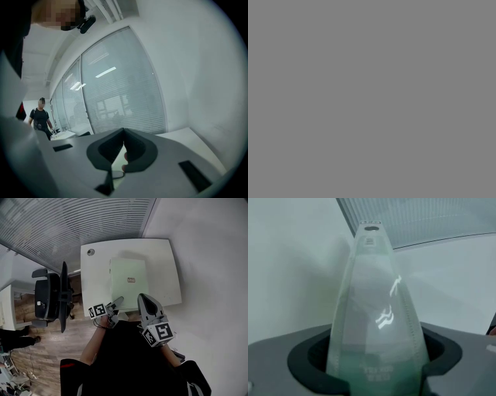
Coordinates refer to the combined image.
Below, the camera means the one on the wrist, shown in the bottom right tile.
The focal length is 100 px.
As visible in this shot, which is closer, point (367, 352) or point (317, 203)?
point (367, 352)

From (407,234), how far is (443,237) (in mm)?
264

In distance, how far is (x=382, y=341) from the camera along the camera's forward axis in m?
0.080

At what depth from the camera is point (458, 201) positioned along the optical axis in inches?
9.91

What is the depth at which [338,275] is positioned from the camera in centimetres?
32.8

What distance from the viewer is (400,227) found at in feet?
1.444

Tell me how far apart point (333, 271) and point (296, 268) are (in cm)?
13.6

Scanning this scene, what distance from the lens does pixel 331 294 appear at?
0.282 metres

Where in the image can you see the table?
[249, 240]

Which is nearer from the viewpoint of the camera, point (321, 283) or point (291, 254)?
point (291, 254)

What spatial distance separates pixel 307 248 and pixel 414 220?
52.3 centimetres

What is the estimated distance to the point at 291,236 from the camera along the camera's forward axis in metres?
0.153

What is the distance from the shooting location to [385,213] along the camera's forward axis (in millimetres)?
371

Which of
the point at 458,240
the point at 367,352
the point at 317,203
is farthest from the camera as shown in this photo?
the point at 458,240

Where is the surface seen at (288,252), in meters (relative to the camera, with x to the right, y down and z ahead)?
(-0.168, -0.080, 0.152)

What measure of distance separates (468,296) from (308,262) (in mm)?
849

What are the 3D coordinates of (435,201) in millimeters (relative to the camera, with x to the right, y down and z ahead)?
(315, -464, 289)

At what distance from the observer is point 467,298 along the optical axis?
19.66 inches
